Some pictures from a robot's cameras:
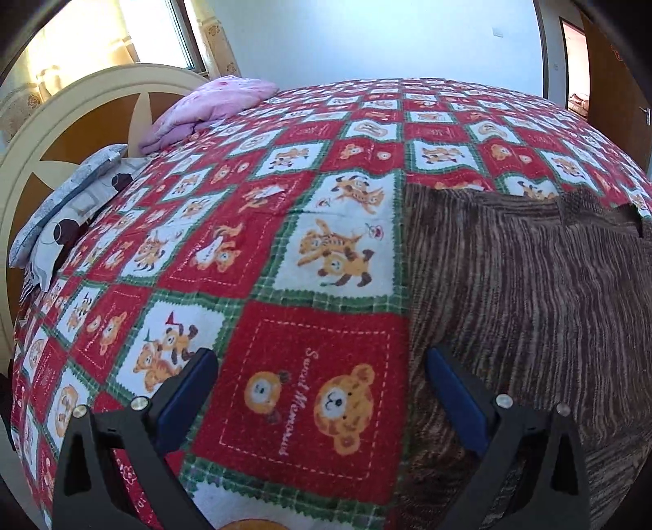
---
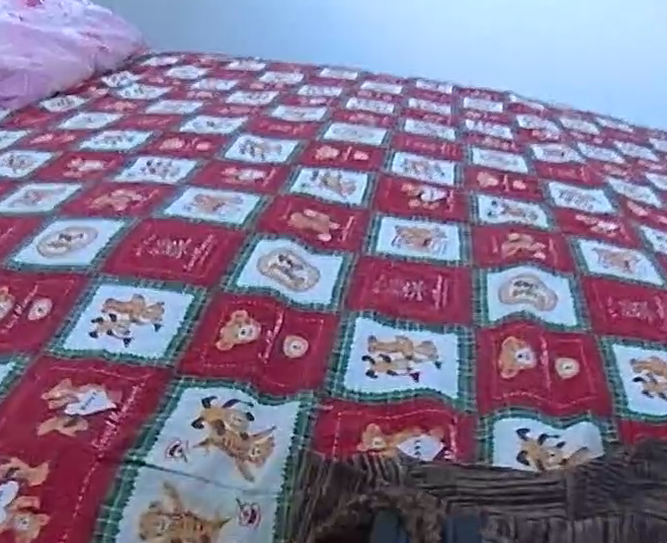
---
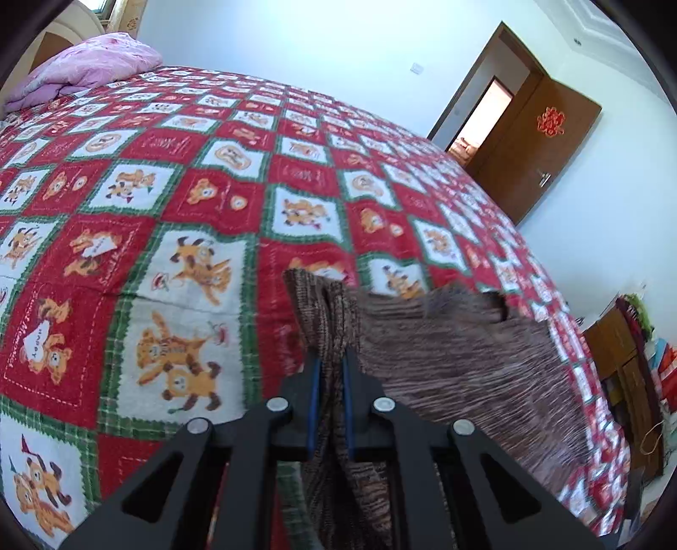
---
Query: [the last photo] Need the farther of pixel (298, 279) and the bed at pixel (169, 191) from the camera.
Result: bed at pixel (169, 191)
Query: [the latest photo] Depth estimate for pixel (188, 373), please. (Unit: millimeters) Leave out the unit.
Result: 122
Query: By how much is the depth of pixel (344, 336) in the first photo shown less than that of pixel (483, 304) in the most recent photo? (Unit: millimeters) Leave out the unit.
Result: 135
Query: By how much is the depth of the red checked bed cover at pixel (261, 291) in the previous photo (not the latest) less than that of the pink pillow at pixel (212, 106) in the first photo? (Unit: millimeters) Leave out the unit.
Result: 248
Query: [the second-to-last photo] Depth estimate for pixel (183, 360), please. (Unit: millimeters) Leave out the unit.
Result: 379
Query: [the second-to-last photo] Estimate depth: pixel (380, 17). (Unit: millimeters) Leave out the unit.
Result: 1978
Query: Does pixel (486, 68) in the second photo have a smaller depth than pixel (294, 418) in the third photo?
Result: No
